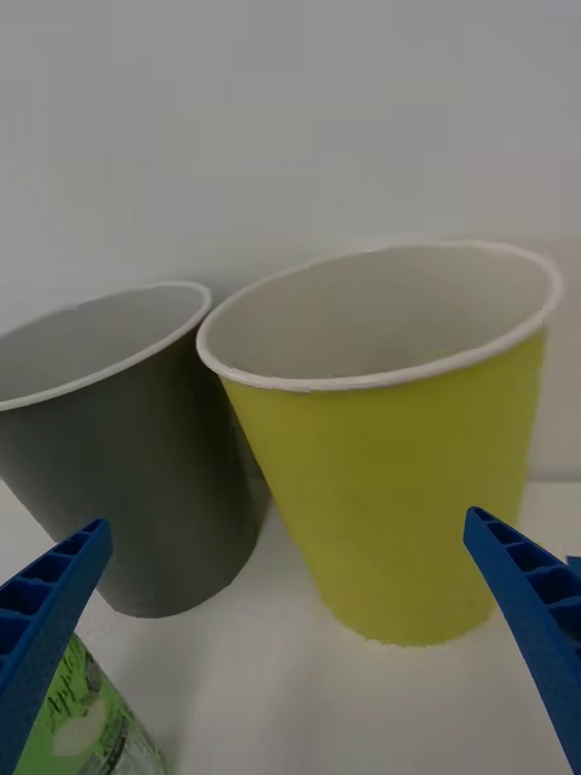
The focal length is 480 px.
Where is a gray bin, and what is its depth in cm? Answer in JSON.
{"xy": [133, 483], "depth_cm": 31.9}
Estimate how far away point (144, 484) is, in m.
0.323
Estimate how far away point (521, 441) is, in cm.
26.1
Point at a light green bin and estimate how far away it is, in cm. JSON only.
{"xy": [400, 483], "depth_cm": 23.8}
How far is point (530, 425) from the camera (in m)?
0.268
